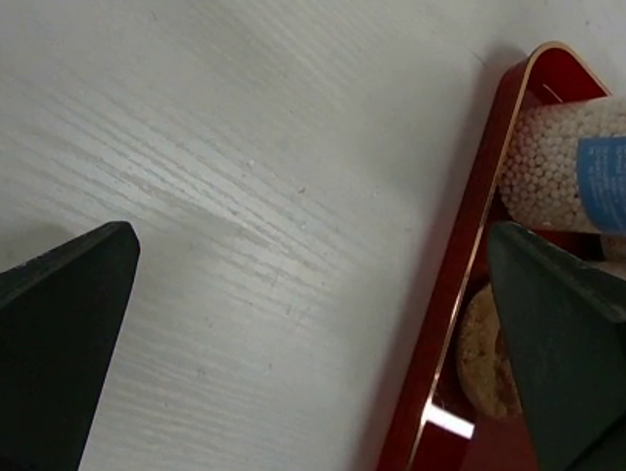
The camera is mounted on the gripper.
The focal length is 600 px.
Input: sideways move needed to align with the tray at pixel (457, 470)?
Output: right 60 millimeters
Input: what depth is the tray at pixel (457, 470) at
Output: 255 millimeters
